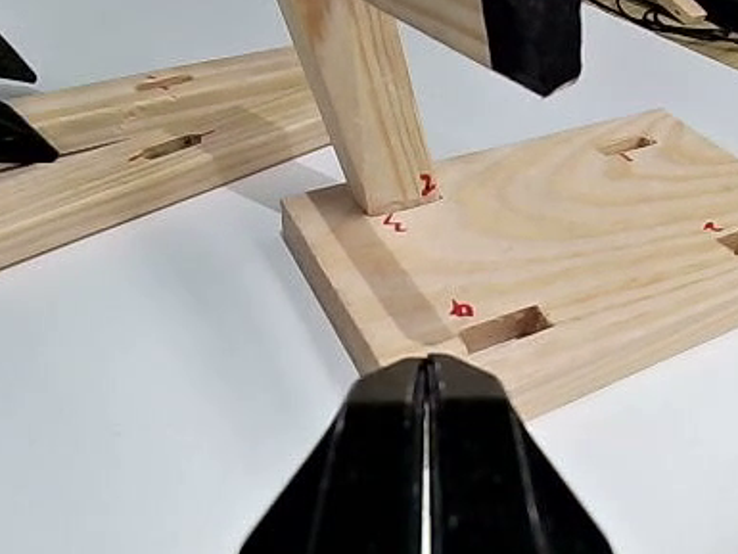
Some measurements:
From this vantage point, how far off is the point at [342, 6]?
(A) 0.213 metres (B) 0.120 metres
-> (A) 0.213 metres
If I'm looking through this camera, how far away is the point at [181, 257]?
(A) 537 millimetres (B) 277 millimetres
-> (B) 277 millimetres
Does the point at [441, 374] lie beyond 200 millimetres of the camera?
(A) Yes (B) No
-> (B) No
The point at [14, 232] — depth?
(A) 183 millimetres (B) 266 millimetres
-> (B) 266 millimetres
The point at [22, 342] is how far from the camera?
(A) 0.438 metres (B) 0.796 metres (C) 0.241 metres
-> (C) 0.241 metres
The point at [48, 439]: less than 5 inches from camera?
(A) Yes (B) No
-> (B) No
